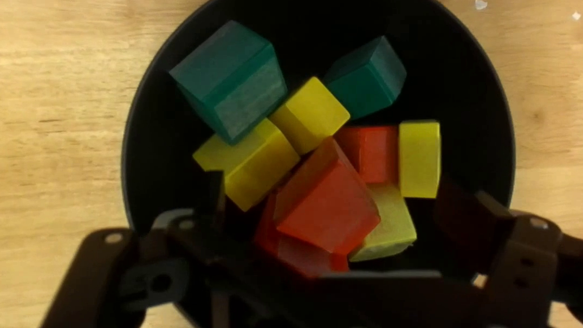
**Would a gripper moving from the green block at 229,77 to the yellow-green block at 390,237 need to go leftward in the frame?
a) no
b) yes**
a)

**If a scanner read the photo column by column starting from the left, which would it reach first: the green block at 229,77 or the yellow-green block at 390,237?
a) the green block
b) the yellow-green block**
a)

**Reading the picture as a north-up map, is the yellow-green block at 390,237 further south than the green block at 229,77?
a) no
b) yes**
b)

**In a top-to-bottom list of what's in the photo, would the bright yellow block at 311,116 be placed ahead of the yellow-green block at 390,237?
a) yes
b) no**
a)

